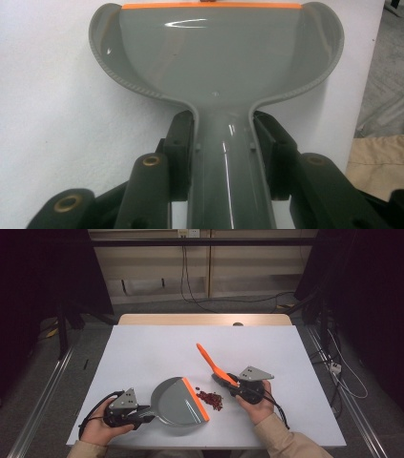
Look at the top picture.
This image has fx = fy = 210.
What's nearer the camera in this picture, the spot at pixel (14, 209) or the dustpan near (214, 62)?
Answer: The closer one is the spot at pixel (14, 209).
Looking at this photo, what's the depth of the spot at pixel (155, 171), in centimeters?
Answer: Somewhere near 6.6cm.
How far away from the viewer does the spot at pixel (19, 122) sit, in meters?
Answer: Maybe 0.148m.
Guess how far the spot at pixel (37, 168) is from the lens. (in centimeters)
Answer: Maybe 13.5cm.
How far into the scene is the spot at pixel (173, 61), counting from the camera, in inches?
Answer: It's about 6.8in away.
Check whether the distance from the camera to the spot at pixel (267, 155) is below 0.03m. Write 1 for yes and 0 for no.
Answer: 0
